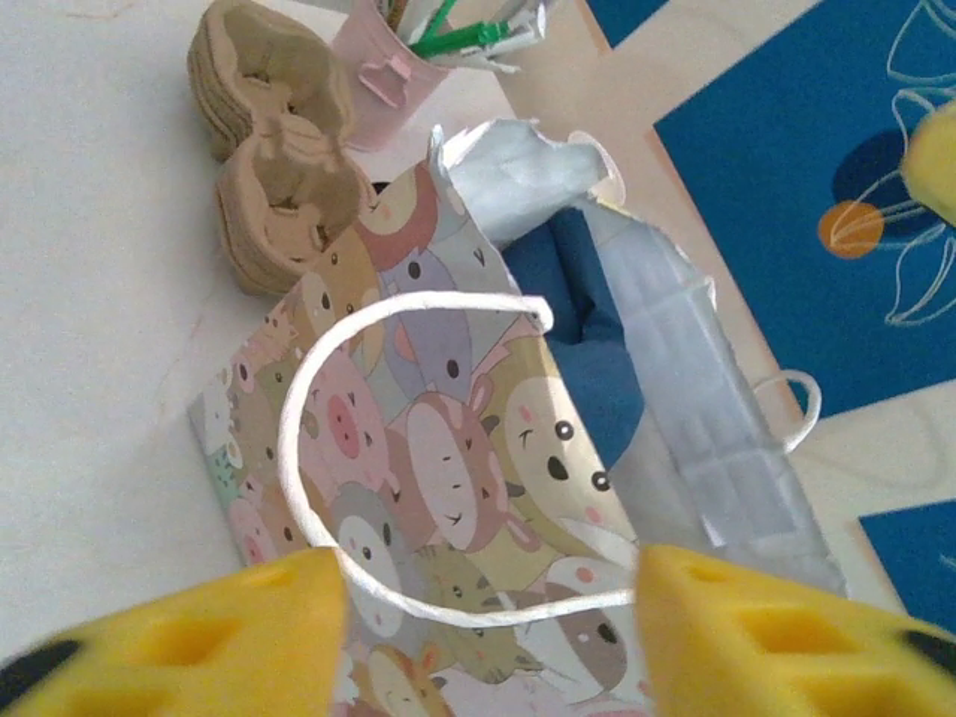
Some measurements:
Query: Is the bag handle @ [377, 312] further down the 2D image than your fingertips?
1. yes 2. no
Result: 2. no
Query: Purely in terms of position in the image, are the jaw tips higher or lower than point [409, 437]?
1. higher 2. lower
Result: 2. lower
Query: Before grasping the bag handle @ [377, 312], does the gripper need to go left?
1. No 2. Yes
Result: 2. Yes
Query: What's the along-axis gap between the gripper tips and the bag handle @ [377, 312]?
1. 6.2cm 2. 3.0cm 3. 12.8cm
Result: 1. 6.2cm
